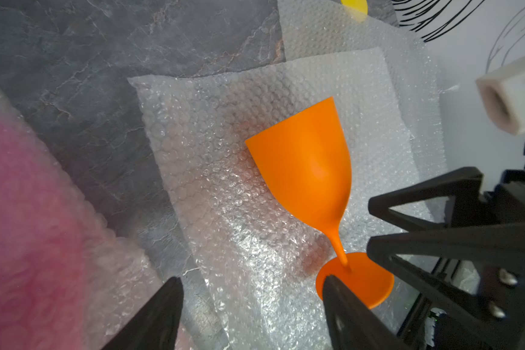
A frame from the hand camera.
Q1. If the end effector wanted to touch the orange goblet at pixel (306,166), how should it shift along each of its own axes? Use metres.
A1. right: 0.041 metres, up: 0.021 metres, forward: 0.075 metres

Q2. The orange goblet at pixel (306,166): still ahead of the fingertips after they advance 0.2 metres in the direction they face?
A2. no

